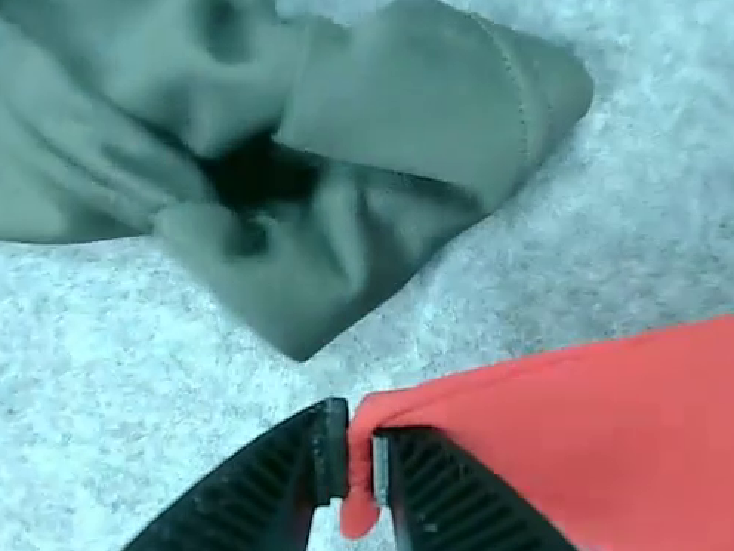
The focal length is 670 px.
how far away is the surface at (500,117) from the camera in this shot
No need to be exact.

14 cm.

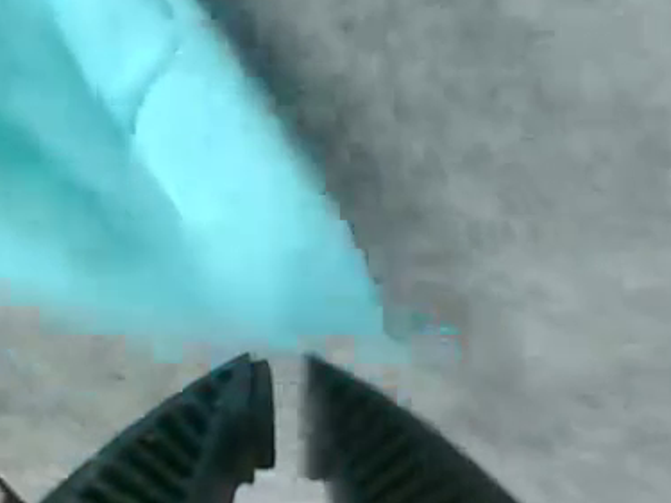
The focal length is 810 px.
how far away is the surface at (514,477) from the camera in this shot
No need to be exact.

23 cm.

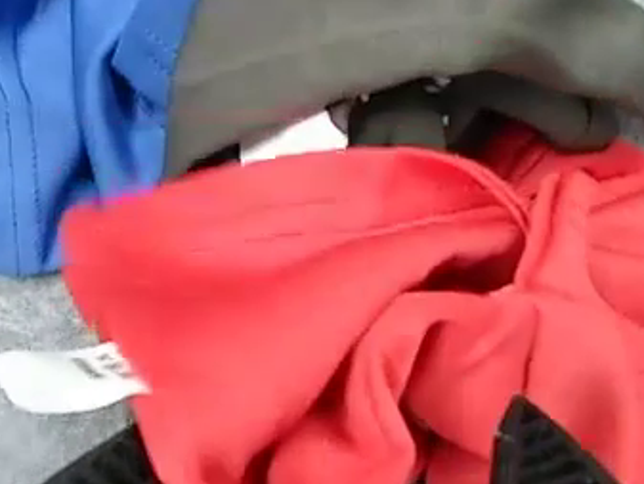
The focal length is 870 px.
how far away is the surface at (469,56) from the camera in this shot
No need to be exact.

16 cm.

